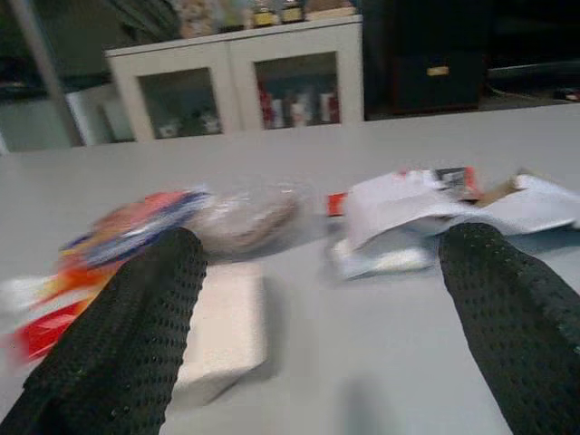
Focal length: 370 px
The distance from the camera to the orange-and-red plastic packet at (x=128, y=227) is 309mm.
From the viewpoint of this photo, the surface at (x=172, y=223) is 325mm away.
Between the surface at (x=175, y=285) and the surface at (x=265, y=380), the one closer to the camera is the surface at (x=175, y=285).
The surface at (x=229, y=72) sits 1027mm from the camera.
